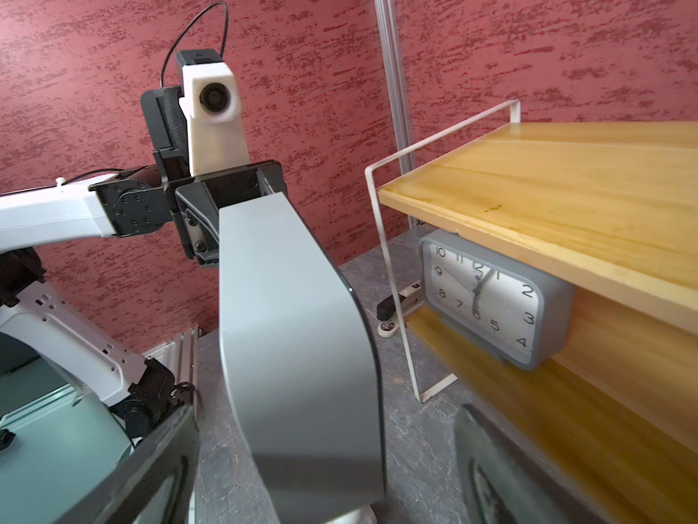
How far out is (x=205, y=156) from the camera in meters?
0.224

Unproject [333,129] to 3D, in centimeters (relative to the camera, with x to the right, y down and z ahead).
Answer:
(-4.3, -32.6, 76.4)

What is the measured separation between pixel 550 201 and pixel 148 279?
800 millimetres

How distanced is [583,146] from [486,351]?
0.659ft

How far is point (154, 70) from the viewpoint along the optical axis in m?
0.555

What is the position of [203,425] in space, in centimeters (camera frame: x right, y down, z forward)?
(-27.4, 28.5, 53.3)

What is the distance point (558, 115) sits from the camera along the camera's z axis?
0.498 m

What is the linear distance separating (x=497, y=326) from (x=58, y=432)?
0.887 m

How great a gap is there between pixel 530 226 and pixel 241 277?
181 millimetres

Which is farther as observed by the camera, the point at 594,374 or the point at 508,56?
the point at 508,56

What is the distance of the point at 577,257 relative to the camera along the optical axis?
0.542ft

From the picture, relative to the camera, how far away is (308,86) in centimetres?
69.8

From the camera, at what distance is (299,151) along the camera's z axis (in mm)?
743

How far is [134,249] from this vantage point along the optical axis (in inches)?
25.73

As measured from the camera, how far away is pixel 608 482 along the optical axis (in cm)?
23.1

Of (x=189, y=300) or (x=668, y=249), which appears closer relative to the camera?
(x=668, y=249)

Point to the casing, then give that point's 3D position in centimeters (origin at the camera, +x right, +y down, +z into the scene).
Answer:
(298, 339), at (-1.4, 2.0, 8.1)

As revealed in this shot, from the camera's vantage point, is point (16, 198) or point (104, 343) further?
point (104, 343)
